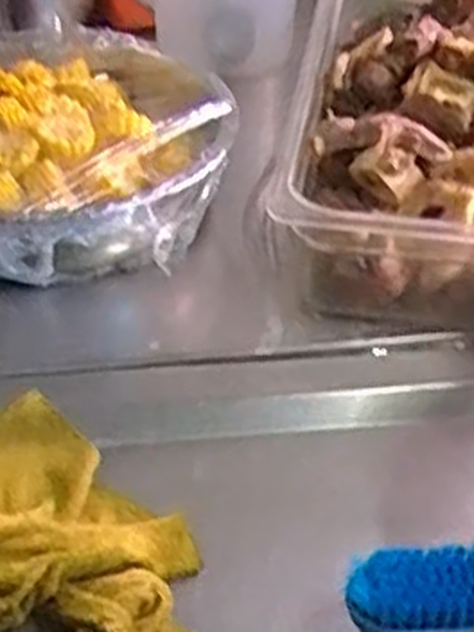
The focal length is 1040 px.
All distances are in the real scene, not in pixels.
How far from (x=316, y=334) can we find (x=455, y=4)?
1.207 feet

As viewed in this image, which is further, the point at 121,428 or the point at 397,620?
the point at 121,428

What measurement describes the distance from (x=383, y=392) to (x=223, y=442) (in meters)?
0.122

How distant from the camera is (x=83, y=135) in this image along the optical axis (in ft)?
2.803

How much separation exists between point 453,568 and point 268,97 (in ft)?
2.381

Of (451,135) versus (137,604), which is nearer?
(137,604)

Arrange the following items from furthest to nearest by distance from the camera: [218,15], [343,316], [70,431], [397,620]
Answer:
[218,15] > [343,316] > [70,431] > [397,620]

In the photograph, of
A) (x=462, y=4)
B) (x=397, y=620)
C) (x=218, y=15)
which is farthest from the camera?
(x=218, y=15)

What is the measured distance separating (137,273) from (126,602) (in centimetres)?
34.8

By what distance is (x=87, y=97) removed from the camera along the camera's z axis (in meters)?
0.900

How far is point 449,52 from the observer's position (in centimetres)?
90.0

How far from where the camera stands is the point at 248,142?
3.648 feet

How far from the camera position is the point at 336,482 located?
2.249 feet

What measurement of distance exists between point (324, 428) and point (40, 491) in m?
0.202

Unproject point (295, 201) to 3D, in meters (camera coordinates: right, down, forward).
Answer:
(0.041, -0.079, 0.753)

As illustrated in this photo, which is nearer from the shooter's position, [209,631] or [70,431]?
[209,631]

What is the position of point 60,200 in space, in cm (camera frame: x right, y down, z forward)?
(-13.2, -8.5, 79.0)

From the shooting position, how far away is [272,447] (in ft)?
2.337

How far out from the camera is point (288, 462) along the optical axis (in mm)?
703

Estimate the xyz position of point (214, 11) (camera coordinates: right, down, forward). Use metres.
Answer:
(-0.024, -0.314, 1.130)

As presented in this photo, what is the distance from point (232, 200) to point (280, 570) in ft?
1.416

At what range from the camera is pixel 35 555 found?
1.867ft

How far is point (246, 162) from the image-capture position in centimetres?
105.8
